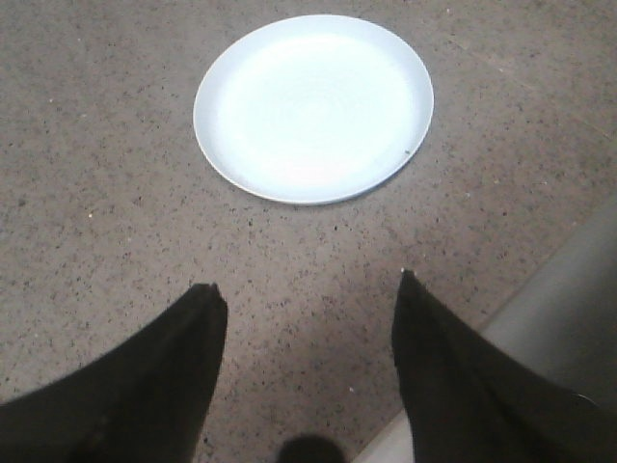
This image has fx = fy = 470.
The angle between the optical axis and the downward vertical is 26 deg.
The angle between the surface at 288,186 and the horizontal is 20 deg.
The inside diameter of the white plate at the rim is 172 millimeters.
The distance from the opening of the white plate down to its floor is 15 millimeters.
